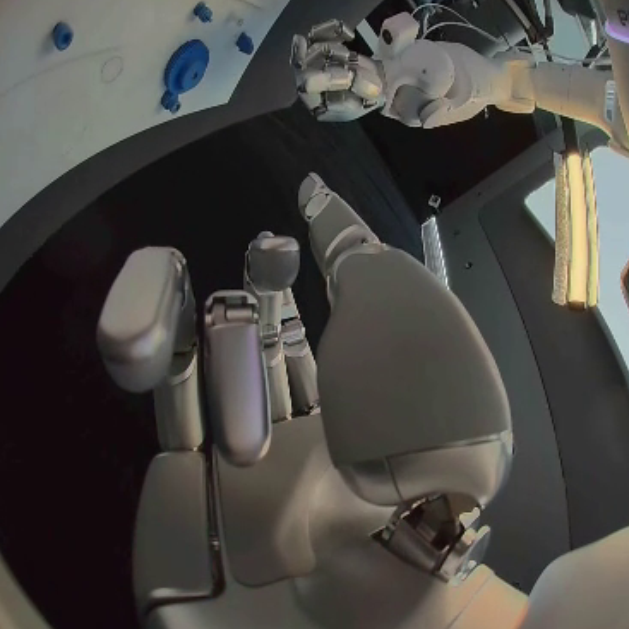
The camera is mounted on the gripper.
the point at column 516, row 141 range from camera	1.9 metres.
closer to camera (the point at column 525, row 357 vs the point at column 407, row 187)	The point at column 525, row 357.
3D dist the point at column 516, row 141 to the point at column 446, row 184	1.1 metres.
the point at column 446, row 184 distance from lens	2.5 metres.
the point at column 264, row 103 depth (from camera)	0.5 metres.
